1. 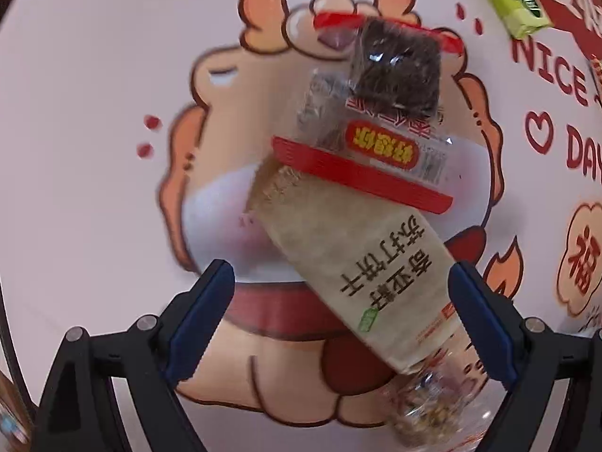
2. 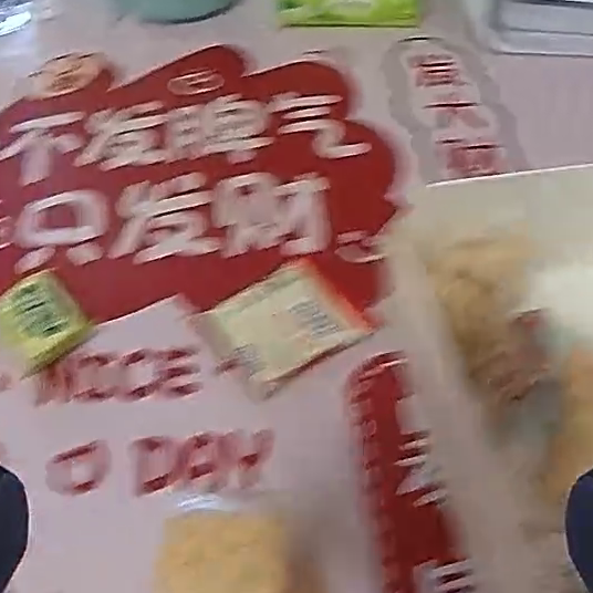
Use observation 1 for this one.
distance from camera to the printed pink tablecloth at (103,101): 11.5 centimetres
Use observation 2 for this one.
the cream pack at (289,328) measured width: 7.3 centimetres
